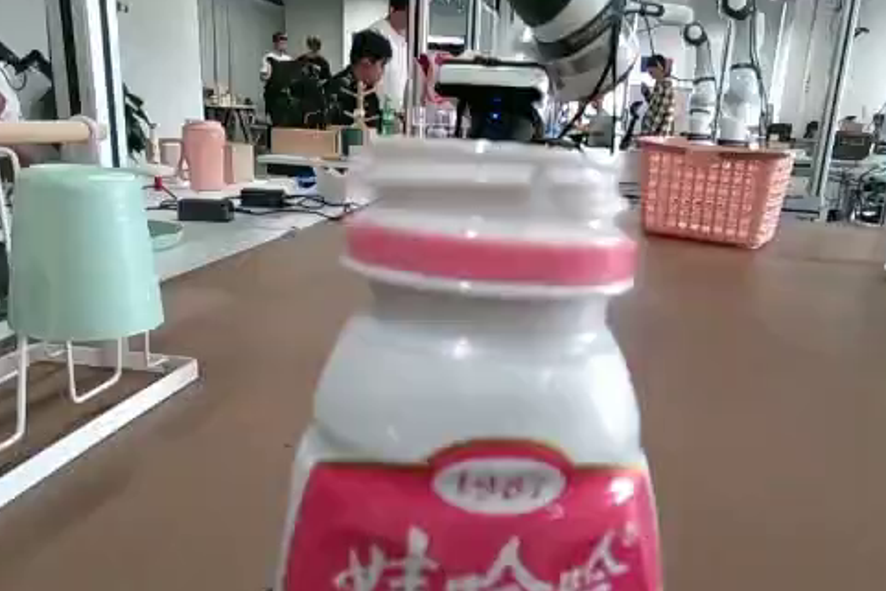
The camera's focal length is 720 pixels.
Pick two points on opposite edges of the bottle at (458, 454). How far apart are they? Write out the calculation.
Real size ≈ 4.5 cm
Edge pixels: (297, 454), (641, 454)
Size in the image = 641 - 297 = 344 px
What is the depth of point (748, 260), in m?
1.150
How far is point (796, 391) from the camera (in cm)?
58.4
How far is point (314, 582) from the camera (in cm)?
8.8
